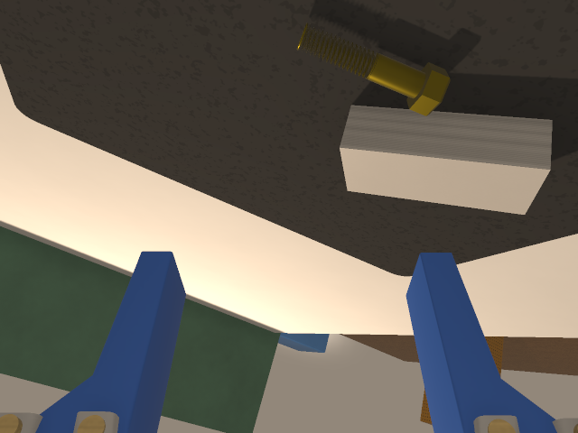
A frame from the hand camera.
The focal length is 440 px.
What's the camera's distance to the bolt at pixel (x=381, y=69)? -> approx. 15 centimeters
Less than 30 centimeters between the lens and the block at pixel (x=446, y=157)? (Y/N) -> Y
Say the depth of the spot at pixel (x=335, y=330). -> approx. 65 centimeters
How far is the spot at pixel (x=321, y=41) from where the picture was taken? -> approx. 15 centimeters
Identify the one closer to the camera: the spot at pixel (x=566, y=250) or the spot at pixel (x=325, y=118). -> the spot at pixel (x=325, y=118)
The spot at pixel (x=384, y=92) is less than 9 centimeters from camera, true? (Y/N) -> N
